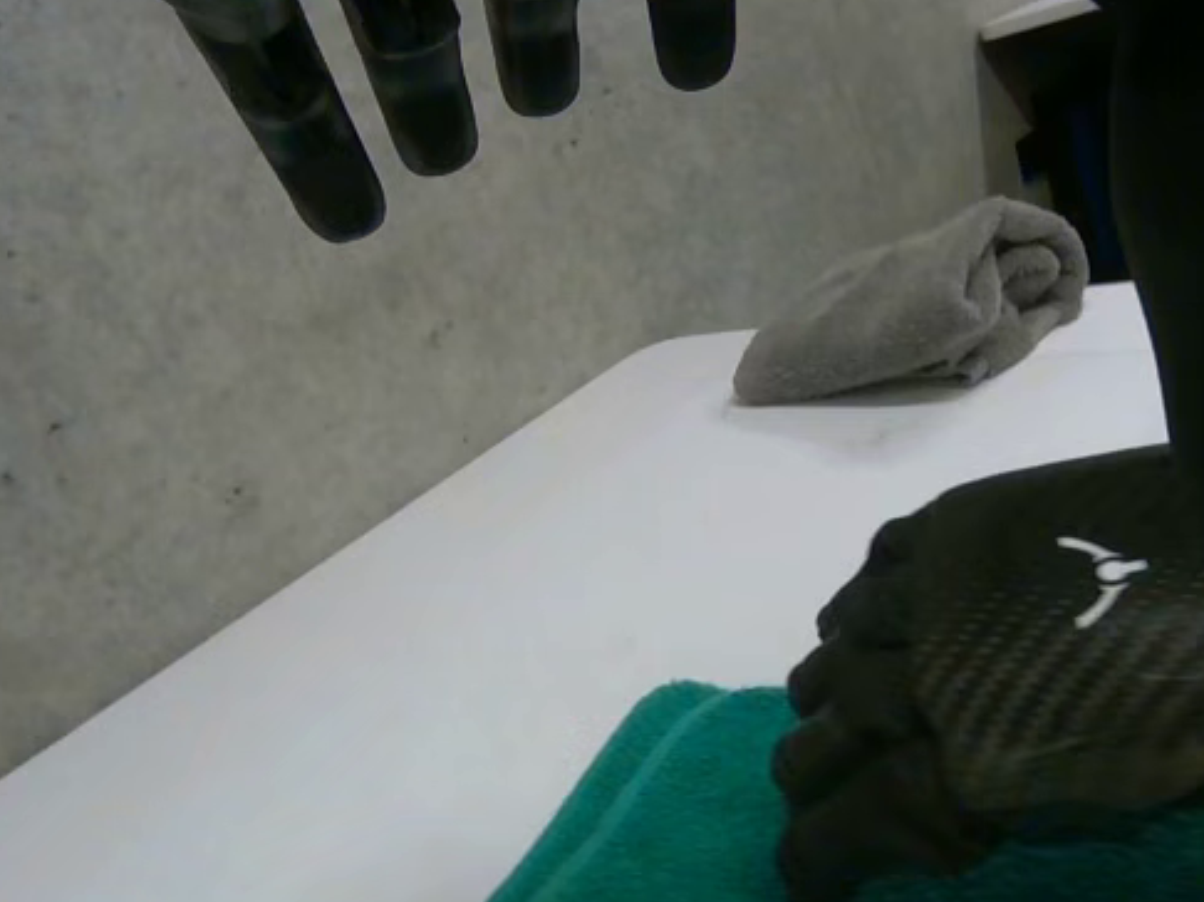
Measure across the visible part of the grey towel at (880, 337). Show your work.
True span ≈ 25.0 cm
Edges: (740, 401), (1081, 246)
Span in pixels = sqrt((1081 - 740)^2 + (401 - 246)^2) = 375 px
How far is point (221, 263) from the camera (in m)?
0.666
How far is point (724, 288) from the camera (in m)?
1.098
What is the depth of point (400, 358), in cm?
77.4
